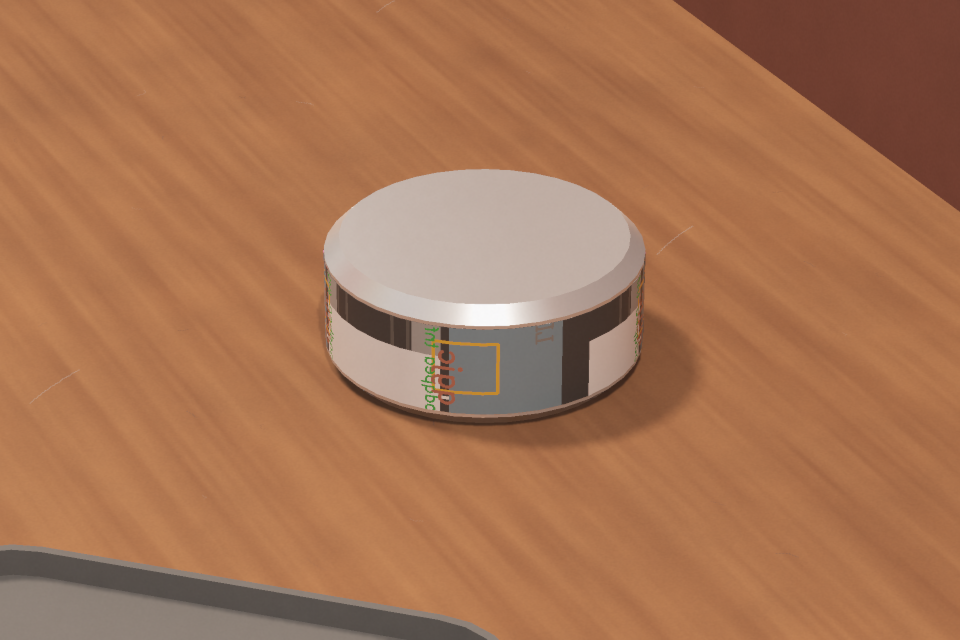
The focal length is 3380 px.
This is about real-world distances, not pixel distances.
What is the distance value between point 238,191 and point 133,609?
22.3cm

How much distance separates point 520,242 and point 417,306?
0.041m

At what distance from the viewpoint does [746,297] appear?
0.936 meters

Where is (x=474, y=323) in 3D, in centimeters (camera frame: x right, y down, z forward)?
(-0.1, 0.1, 85.8)

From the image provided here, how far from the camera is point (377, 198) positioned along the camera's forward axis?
911mm

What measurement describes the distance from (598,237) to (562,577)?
11.5 cm

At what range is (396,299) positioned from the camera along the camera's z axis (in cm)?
86.4

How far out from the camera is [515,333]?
859 millimetres

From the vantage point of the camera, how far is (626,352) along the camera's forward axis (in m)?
0.886

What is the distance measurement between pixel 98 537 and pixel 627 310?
152mm

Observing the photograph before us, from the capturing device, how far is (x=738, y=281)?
944 millimetres

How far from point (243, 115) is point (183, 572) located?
10.61 inches

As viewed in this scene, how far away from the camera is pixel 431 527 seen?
2.730 feet

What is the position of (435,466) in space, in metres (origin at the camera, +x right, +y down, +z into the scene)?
(-0.011, 0.037, 0.857)

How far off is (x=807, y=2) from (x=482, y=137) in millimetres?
108

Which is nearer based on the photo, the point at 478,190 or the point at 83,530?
the point at 83,530

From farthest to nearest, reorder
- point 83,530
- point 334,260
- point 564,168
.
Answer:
point 564,168 > point 334,260 > point 83,530

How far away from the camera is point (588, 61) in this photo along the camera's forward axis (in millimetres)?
1071

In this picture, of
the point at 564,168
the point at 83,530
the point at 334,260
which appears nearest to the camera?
the point at 83,530

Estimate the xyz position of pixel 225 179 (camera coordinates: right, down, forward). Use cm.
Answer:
(-7.5, -4.1, 99.8)

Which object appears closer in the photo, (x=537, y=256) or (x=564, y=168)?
(x=537, y=256)

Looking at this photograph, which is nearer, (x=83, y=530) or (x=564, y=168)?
(x=83, y=530)

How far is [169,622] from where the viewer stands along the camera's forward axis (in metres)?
0.790
